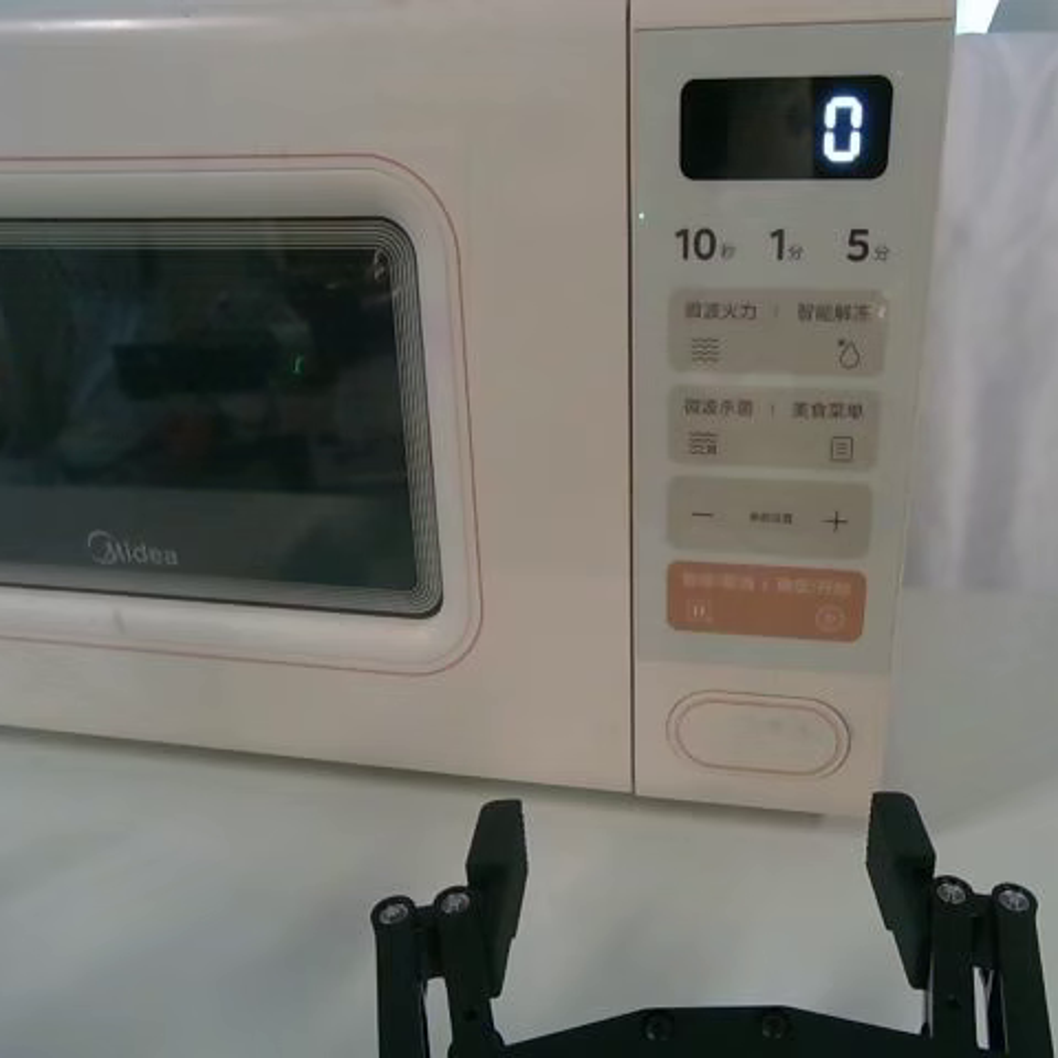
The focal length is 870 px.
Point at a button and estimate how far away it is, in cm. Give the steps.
Location: (717, 728)
Endpoints: (668, 727), (850, 741)
Apparent size = √((850 − 668)² + (741 − 727)²) = 183 px
True size ≈ 5.8 cm
Distance from the camera = focal length × true size ÷ apparent size = 870 × 5.8 ÷ 183 = 27.6 cm
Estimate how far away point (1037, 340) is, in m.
0.52
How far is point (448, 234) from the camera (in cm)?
24.2
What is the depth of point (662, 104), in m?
0.22
